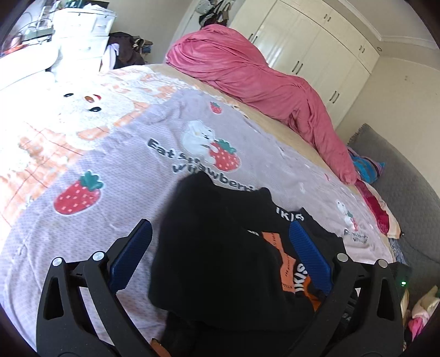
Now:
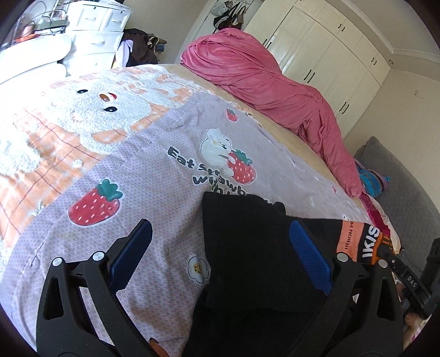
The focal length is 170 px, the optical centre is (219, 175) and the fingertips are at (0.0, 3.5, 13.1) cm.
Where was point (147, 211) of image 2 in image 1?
[126, 199]
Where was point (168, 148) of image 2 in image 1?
[149, 140]
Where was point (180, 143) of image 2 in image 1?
[161, 135]
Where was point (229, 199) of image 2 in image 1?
[208, 187]
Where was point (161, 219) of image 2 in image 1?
[139, 206]
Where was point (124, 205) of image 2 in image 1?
[105, 194]
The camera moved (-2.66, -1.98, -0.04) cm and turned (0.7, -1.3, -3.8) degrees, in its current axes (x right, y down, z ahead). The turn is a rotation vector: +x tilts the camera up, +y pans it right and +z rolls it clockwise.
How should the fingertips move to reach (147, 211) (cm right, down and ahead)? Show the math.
Match in image 1: (126, 199)
Lens distortion: too large to triangulate
Estimated depth ≈ 19.5 cm
Right of the camera ≈ -9.0 cm
Down from the camera ≈ 4.5 cm
From the fingertips = (right, down, depth) − fingertips = (-9.0, 4.5, 19.5) − (0.0, 3.5, 13.1) = (-9.0, 1.0, 6.4) cm
Would the fingertips close on that exact spot? no
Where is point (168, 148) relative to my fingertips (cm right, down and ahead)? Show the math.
Match in image 1: (149, 140)
Lens distortion: too large to triangulate
Estimated depth ≈ 28.3 cm
Right of the camera ≈ -8.8 cm
Down from the camera ≈ -4.7 cm
From the fingertips = (right, down, depth) − fingertips = (-8.8, -4.7, 28.3) − (0.0, 3.5, 13.1) = (-8.8, -8.2, 15.2) cm
Would the fingertips close on that exact spot? no
